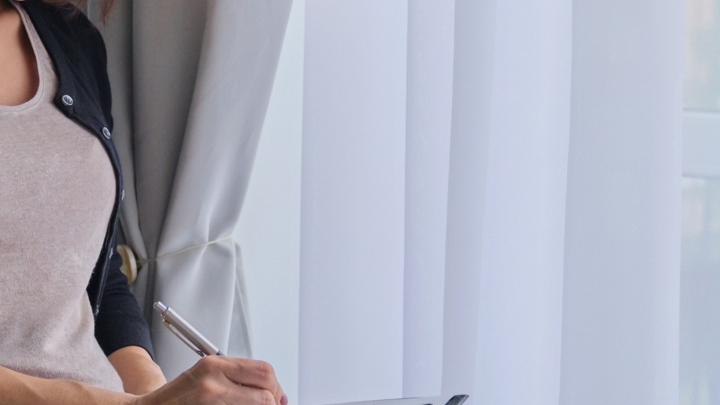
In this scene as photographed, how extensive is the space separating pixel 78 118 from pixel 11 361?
29 cm

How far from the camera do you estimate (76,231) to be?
1.06 metres

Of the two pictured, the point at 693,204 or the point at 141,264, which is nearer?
the point at 693,204

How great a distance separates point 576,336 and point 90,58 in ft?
2.32

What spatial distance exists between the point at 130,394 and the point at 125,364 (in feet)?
0.53

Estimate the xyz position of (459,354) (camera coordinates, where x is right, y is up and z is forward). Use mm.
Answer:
(119, -183, 1195)

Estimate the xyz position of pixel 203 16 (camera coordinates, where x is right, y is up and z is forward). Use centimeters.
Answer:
(-23, 27, 138)

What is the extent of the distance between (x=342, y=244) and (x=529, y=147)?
337 millimetres

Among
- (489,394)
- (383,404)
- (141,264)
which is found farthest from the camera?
(141,264)

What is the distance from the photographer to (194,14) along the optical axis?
138 centimetres

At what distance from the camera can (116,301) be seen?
1239mm

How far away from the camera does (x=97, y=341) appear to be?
1184 millimetres

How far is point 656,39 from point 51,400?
71 centimetres

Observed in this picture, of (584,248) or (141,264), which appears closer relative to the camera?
(584,248)

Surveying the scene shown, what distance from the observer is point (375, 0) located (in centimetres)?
133

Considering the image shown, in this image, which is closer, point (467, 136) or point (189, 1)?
point (467, 136)

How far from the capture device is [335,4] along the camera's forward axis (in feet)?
4.42

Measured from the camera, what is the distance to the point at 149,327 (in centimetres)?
145

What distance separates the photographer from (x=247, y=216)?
1.62 meters

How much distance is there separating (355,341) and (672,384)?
0.45m

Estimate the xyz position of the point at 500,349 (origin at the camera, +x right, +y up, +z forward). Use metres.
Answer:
(0.16, -0.17, 1.18)

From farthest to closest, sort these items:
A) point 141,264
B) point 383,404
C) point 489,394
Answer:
point 141,264 > point 489,394 > point 383,404

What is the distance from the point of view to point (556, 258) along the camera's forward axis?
1156mm
